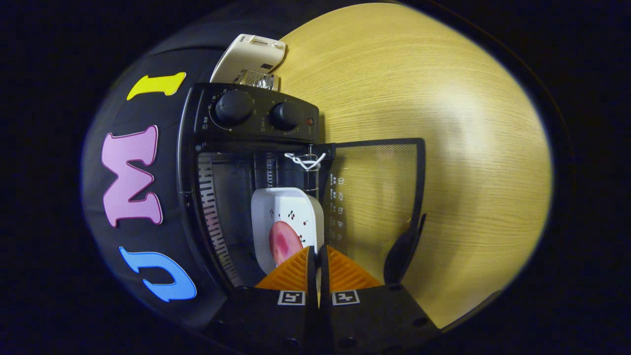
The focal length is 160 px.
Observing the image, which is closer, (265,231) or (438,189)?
(438,189)

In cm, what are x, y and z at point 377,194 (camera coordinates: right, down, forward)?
(6.7, 2.0, 17.7)

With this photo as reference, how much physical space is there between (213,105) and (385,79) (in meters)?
0.203

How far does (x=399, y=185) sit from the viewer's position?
16.1 centimetres

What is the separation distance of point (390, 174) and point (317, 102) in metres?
0.156

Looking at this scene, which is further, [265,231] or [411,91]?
[265,231]

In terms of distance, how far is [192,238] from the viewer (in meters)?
0.116

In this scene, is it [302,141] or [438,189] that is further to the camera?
[302,141]

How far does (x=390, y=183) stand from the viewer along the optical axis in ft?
0.548

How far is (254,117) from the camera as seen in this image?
0.141 meters

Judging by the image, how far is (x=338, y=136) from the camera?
0.647 feet

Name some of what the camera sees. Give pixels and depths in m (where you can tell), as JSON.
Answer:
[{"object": "cream-coloured appliance", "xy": [249, 56]}, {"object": "black toaster oven", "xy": [256, 115], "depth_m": 0.142}, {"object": "white dish", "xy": [288, 207]}, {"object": "white tie", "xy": [305, 163]}]

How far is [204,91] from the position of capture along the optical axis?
0.099 m

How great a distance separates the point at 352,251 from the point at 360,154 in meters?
0.151

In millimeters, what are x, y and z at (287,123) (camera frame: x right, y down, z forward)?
(-35, -70, 159)

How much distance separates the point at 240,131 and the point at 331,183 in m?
0.132

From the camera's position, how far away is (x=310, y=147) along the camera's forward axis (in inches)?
7.81

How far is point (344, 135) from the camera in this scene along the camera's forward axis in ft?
0.632
